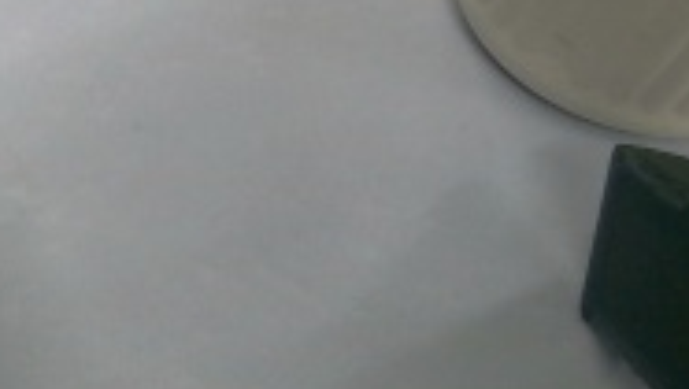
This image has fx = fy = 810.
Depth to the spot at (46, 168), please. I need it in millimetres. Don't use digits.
one hundred seven millimetres
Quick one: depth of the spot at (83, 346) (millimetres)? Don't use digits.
ninety-seven millimetres
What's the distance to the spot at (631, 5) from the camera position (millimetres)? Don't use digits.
one hundred three millimetres
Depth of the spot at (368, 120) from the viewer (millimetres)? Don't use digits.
one hundred eighteen millimetres
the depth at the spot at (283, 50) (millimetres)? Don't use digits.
one hundred twenty-one millimetres
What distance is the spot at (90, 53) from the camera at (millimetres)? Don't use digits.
one hundred sixteen millimetres
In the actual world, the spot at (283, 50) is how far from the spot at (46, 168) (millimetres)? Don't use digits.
thirty-nine millimetres
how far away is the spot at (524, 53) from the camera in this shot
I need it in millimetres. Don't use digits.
one hundred nineteen millimetres
